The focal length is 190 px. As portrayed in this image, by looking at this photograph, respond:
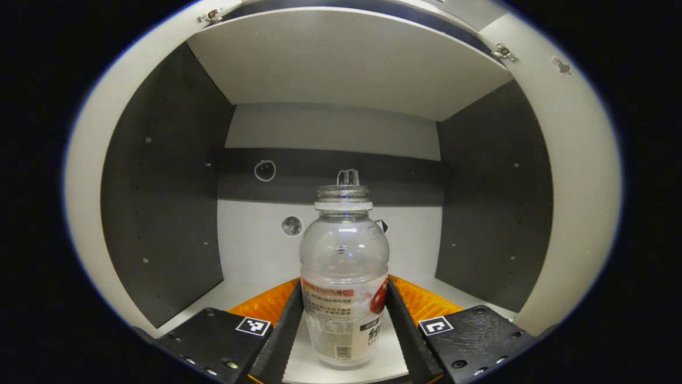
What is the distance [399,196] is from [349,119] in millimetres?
209

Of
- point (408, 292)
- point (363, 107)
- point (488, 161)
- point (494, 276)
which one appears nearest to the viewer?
point (408, 292)

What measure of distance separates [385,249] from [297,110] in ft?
1.150

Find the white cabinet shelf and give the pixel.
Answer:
(299, 365)

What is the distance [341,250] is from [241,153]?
0.318m

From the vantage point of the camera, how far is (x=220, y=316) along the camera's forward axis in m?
0.063

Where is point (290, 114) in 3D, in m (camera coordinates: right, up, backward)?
(-0.104, 0.179, -0.344)

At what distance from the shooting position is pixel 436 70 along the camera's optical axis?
22.6cm

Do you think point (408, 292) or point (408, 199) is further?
point (408, 199)

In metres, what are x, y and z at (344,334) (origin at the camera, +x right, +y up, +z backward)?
(0.001, -0.113, -0.095)

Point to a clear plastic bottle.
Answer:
[344, 262]

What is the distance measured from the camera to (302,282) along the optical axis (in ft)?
0.369

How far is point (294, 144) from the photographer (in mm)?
342

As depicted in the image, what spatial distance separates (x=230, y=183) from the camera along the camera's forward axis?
1.040ft

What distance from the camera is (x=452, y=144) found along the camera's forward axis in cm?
33.8

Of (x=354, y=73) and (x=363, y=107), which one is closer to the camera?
(x=354, y=73)

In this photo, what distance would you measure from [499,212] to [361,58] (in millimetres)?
352

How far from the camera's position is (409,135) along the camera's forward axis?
15.07 inches

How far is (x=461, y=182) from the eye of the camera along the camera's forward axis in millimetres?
316
